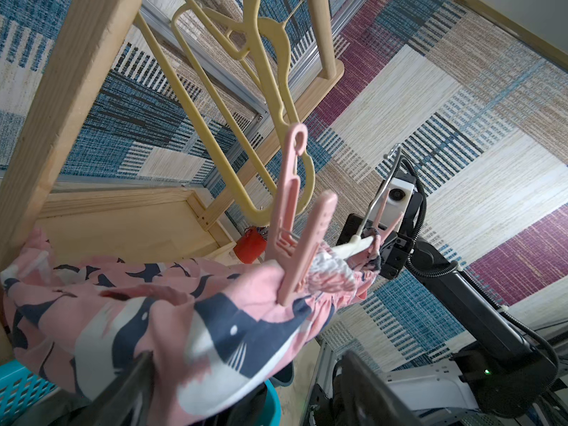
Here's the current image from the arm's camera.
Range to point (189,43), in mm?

505 mm.

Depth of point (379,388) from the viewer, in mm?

77 mm.

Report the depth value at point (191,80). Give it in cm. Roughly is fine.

58 cm.

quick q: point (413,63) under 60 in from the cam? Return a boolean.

True

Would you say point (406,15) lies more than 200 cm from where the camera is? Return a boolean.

False

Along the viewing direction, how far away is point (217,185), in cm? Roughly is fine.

91 cm.

